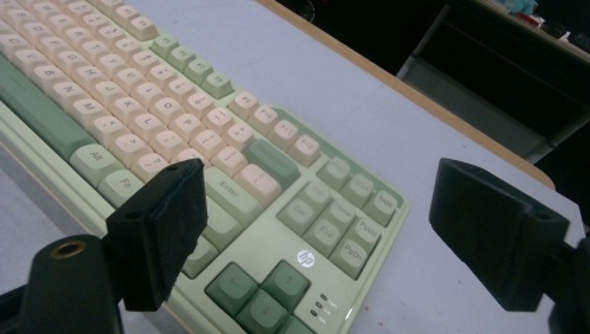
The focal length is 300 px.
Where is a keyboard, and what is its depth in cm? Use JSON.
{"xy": [120, 106], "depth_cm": 18.7}
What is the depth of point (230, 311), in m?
0.137
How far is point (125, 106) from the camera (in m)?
0.188
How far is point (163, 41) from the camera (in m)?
0.238
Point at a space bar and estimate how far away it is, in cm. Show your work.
Pixel: (27, 100)
Opposite edges: (26, 121), (49, 97)
Apparent size = sqrt((49 - 26)^2 + (121 - 97)^2) = 33 px
True size: about 1.8 cm
Depth = focal length * true size / apparent size = 300 * 1.8 / 33 = 16.4 cm
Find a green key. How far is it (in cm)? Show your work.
Pixel: (263, 156)
Opposite edges: (250, 145), (295, 180)
Apparent size = sqrt((295 - 250)^2 + (180 - 145)^2) = 57 px
True size: about 3.7 cm
Depth = focal length * true size / apparent size = 300 * 3.7 / 57 = 19.5 cm
